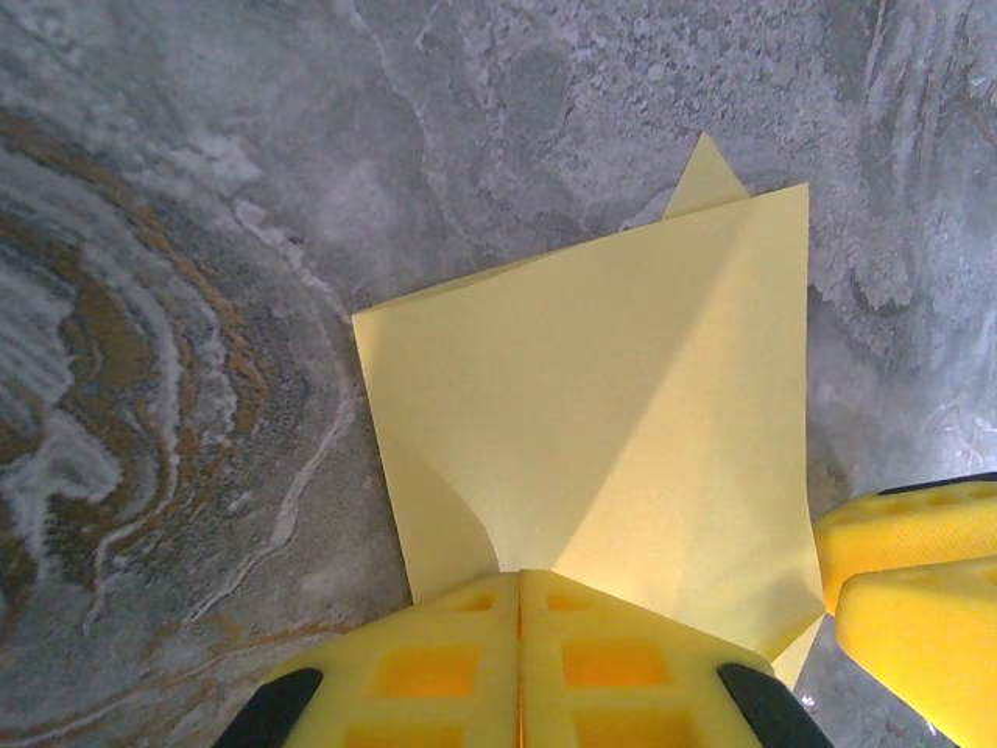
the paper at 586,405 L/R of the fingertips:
right
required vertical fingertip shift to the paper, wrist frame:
up 2.7 cm
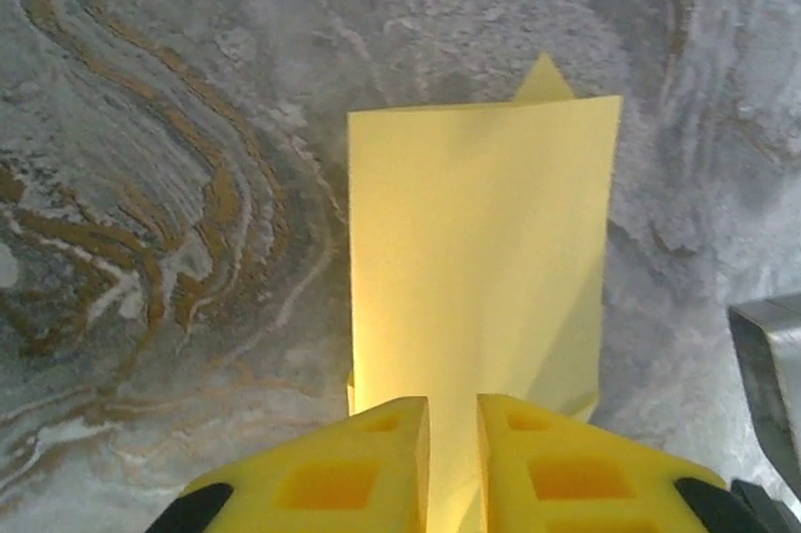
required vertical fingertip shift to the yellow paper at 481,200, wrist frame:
up 1.7 cm
